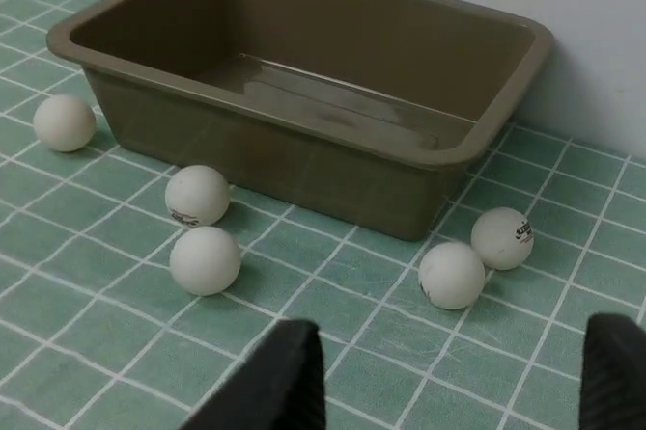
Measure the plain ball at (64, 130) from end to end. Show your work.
True size ≈ 4.0 cm
Edges: (64, 94), (64, 151)
Apparent size = 151 - 94 = 57 px
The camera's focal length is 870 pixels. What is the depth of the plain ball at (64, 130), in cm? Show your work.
Depth = focal length · true size / apparent size = 870 · 4.0 / 57 = 61.1 cm
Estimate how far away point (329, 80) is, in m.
0.74
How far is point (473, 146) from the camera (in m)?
0.52
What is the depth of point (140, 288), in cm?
51.9
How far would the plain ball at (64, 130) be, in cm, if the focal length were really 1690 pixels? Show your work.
Depth = focal length · true size / apparent size = 1690 · 4.0 / 57 = 118.6 cm
